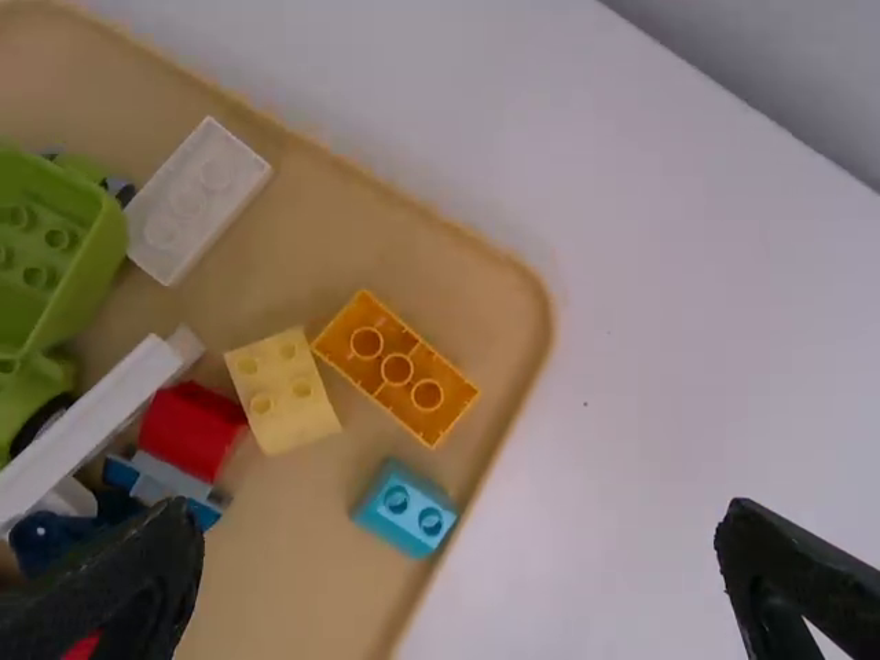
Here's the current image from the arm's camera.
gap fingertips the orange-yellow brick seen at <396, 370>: 129 millimeters
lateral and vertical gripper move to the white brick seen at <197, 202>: left by 105 millimeters; up by 25 millimeters
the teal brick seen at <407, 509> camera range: 210 millimeters
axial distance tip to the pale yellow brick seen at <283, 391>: 112 millimeters
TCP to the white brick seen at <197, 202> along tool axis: 150 millimeters
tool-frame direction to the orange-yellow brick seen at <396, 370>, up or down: down
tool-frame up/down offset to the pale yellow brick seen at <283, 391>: down by 41 millimeters
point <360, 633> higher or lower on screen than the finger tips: lower
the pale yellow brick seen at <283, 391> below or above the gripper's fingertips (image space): above
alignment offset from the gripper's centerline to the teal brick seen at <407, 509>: left by 18 millimeters; down by 81 millimeters
